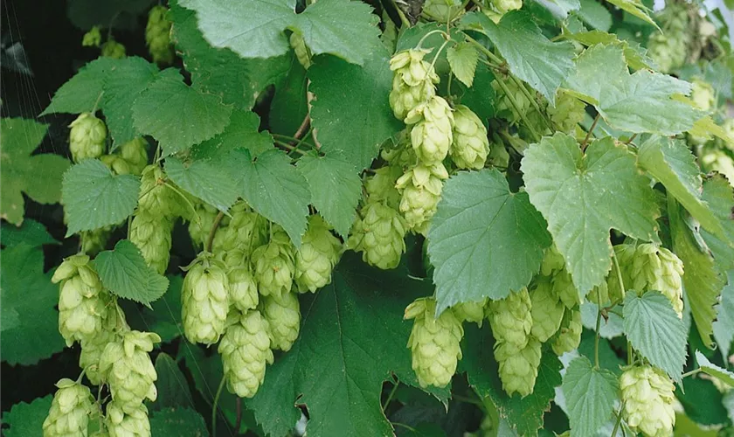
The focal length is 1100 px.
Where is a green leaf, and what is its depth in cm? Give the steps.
Location: (588, 201)
Edges: (557, 133), (611, 266)
Size in the image = sqrt((611 - 557)**2 + (266 - 133)**2) = 144 px
Real size ~ 7.5 cm
Distance = focal length * real size / size in the image = 1100 * 7.5 / 144 = 57.3 cm
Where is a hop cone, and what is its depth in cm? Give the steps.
Location: (433, 343)
Edges: (427, 298), (439, 386)
Size in the image = sqrt((439 - 427)**2 + (386 - 298)**2) = 89 px
Real size ~ 4.9 cm
Distance = focal length * real size / size in the image = 1100 * 4.9 / 89 = 60.6 cm
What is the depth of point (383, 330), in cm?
68.9
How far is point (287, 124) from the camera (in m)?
0.708
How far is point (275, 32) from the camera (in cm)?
57.1
